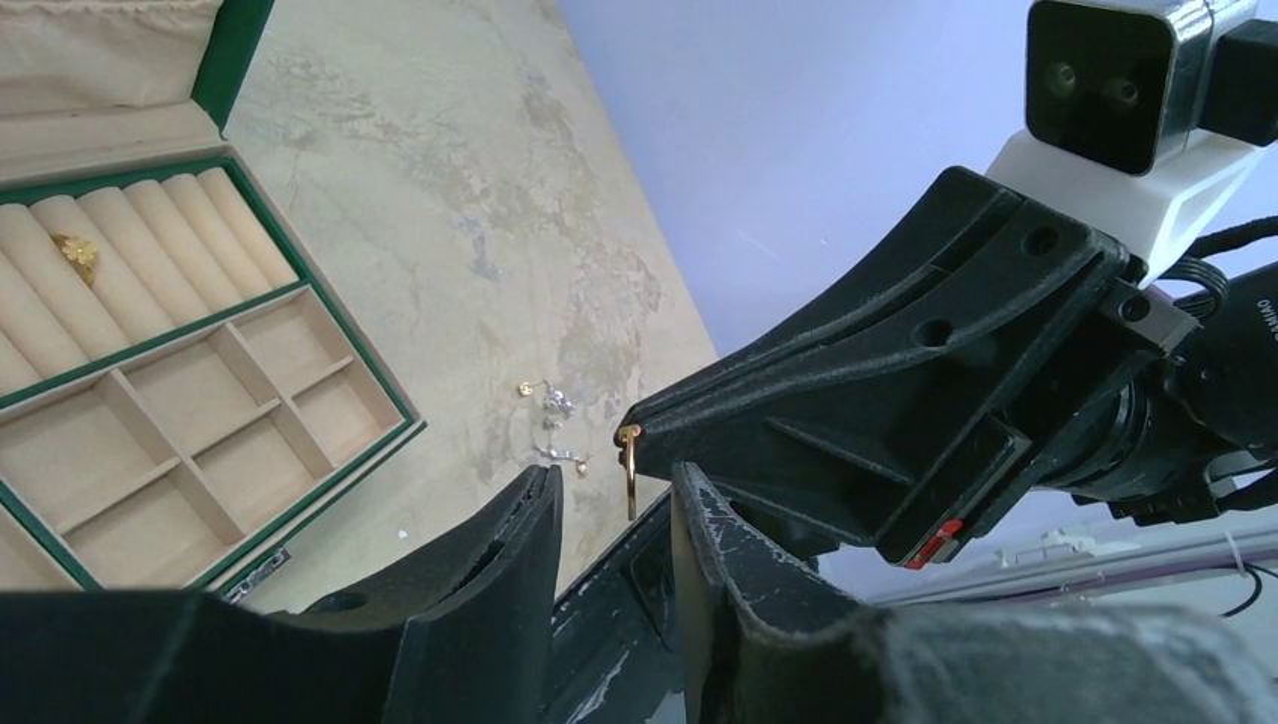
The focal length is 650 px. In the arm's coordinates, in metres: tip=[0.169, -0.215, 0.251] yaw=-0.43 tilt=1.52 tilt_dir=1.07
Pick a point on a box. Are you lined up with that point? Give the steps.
Box: at (205, 406)
Going straight down, the gripper lands at: (164, 646)
Gap right in the picture ≈ -0.036 m (as if seen from straight overhead; perspective puts the point's pixel right of the landing spot)
Gap up in the picture ≈ 0.083 m
Picture right, in the arm's axes = (cos(yaw), sin(yaw)) = (cos(-0.43), sin(-0.43)) = (0.909, -0.417)
Picture up, in the arm's axes = (-sin(yaw), cos(yaw)) = (0.417, 0.909)
Move = gap right × picture right + gap up × picture up = -0.036 × (0.909, -0.417) + 0.083 × (0.417, 0.909) = (0.002, 0.090) m
Goal = tip + move = (0.169, -0.215) + (0.002, 0.090) = (0.171, -0.125) m
Distance to move = √(0.002² + 0.090²) = 0.090 m
Lined up (within 0.02 m)? 0.090 ≥ 0.02, so no
